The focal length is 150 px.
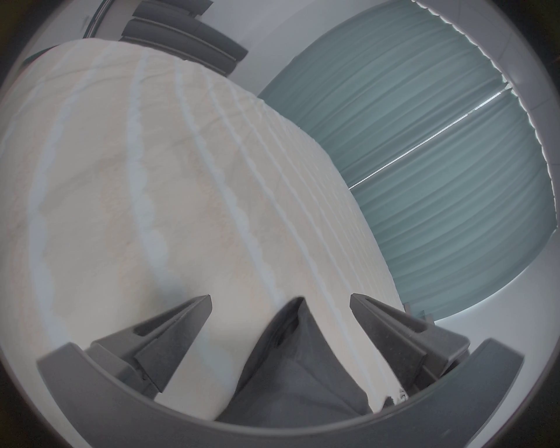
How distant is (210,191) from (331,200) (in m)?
0.380

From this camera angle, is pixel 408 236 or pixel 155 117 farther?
pixel 408 236

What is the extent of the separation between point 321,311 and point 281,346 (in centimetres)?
8.1

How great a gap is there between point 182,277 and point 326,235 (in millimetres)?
249

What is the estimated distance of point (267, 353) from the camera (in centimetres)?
9.3

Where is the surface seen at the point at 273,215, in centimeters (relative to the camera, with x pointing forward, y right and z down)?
(18.5, -0.7, -1.0)

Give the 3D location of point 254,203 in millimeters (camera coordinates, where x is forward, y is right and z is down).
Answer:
(170, -28, -23)

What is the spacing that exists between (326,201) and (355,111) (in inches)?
52.93

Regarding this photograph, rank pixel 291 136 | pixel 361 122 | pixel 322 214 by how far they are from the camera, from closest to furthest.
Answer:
pixel 322 214, pixel 291 136, pixel 361 122

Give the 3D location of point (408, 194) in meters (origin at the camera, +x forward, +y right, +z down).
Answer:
(1.030, 1.101, -0.251)

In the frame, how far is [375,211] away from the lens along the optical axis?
3.992ft

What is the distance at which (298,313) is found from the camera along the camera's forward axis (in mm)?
133

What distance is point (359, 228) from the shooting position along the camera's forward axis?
0.604 meters

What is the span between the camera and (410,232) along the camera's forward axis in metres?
1.073

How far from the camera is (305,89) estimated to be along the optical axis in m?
1.288

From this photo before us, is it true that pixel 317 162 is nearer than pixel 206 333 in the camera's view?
No

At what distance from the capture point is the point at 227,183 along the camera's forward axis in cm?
15.2

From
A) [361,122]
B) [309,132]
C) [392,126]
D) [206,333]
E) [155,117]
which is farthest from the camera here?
[309,132]

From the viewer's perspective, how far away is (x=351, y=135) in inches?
46.93

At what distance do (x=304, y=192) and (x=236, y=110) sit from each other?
21.9cm

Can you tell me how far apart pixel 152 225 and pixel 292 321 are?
5.42 inches

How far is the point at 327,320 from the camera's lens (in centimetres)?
16.7

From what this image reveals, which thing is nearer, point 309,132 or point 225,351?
point 225,351
